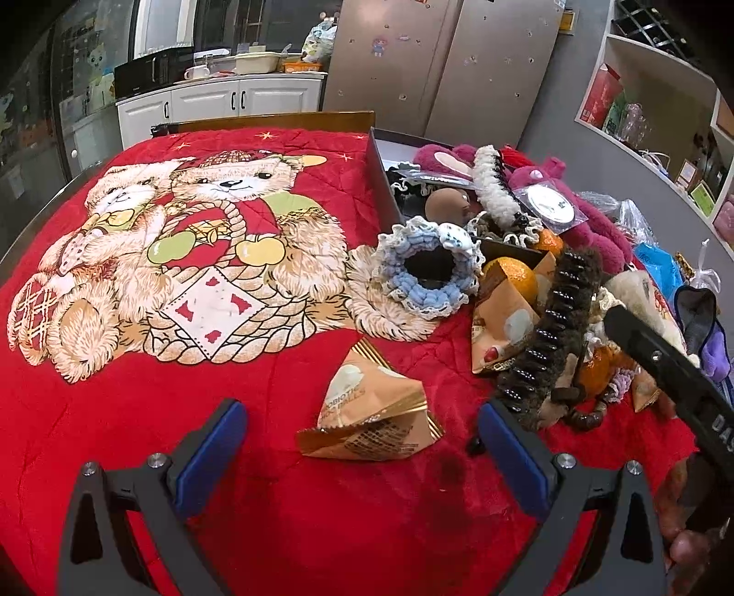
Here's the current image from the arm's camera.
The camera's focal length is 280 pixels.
Find the depth of the tan pyramid-shaped snack packet seen at x=371, y=412.
A) 3.3in B) 4.9in C) 2.3in
Answer: A) 3.3in
Quick one: depth of the point at x=405, y=433?
A) 1.7in B) 5.5in C) 3.7in D) 2.5in
Answer: C) 3.7in
Estimate how far from the lens the blue-and-white crocheted scrunchie seen at x=426, y=274 is.
A) 11.7in B) 20.5in C) 6.7in
Answer: C) 6.7in
